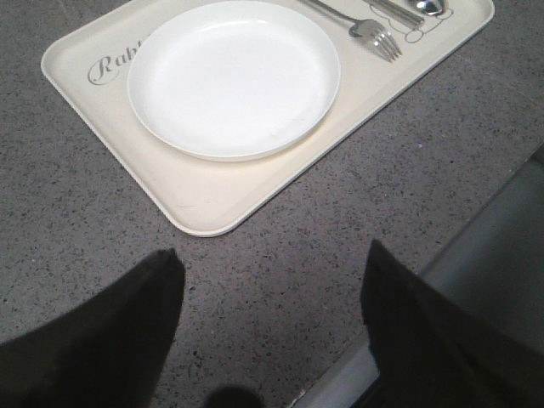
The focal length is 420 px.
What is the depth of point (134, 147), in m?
0.349
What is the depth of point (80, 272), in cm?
29.9
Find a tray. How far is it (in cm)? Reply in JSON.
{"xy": [206, 195], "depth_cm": 32.4}
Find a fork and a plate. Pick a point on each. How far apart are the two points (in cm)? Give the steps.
Fork: pixel (369, 29), depth ≈ 40.9 cm
Plate: pixel (233, 80), depth ≈ 38.0 cm
Offset in the image plane ≈ 14.2 cm
Depth offset = 40.9 - 38.0 = 2.9 cm
Straight-line distance = √(offset in the image plane² + depth offset²) = √(14.2² + 2.9²) = 14.5 cm
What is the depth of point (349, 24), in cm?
41.7
